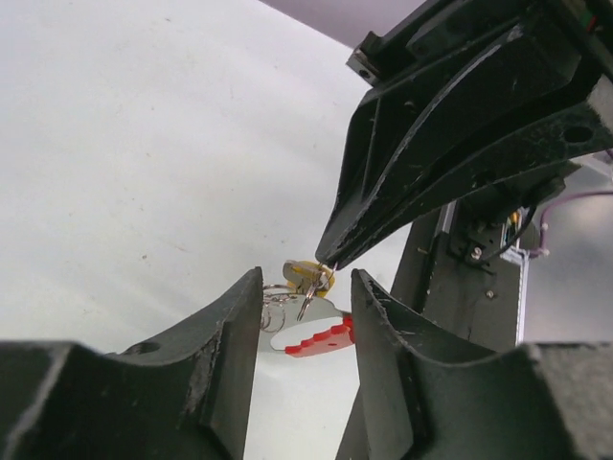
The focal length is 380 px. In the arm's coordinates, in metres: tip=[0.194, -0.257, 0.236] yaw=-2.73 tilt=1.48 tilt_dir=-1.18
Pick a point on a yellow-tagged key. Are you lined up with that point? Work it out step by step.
Yellow-tagged key: pixel (308, 276)
Going straight down, the gripper lands at: (241, 392)
Offset right in the picture ~ 0.010 m
Offset up in the picture ~ 0.018 m
Picture right, in the arm's axes = (cos(yaw), sin(yaw)) = (cos(-2.73), sin(-2.73)) = (-0.916, -0.400)
Picture up, in the arm's axes = (-sin(yaw), cos(yaw)) = (0.400, -0.916)
Move = offset right * picture right + offset up * picture up = 0.010 * (-0.916, -0.400) + 0.018 * (0.400, -0.916) = (-0.002, -0.020) m
Target = tip + move = (0.194, -0.257) + (-0.002, -0.020) = (0.192, -0.277) m
Distance to move = sqrt((-0.002)**2 + (-0.020)**2) = 0.02010 m
Lined up (within 0.02 m)? 0.02010 >= 0.02, so no
